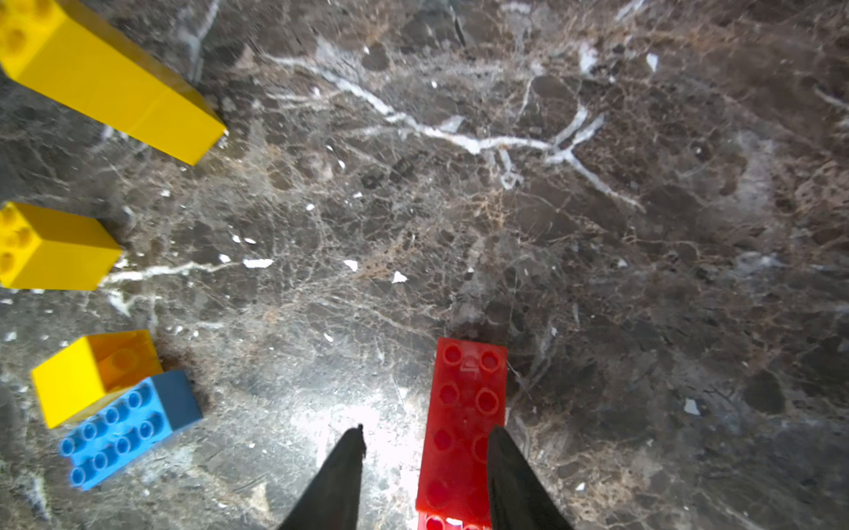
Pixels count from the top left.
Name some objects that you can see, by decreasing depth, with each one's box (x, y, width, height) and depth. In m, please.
1. blue toy brick: [59, 371, 143, 119]; 0.159 m
2. yellow toy brick: [32, 330, 130, 98]; 0.152 m
3. red toy brick: [416, 338, 91, 192]; 0.119 m

